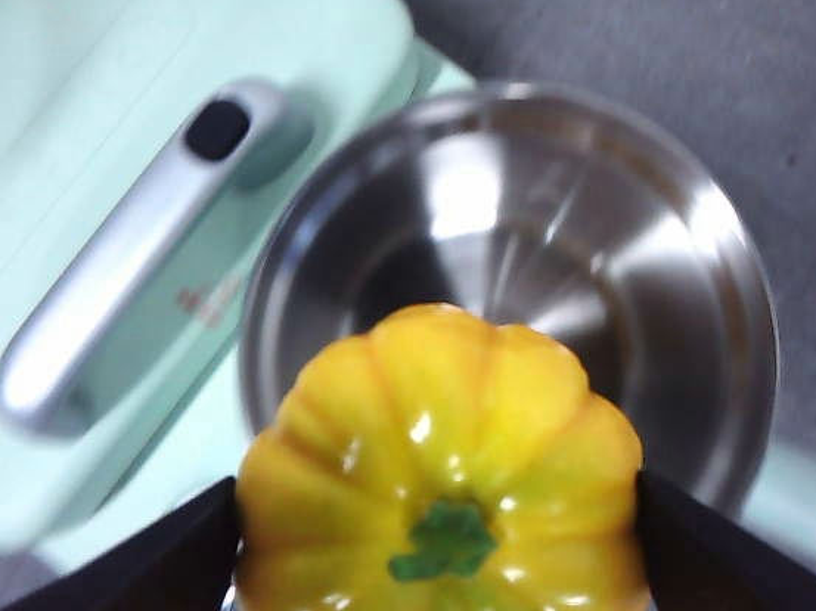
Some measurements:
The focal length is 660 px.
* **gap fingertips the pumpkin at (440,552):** 2.8 centimetres.
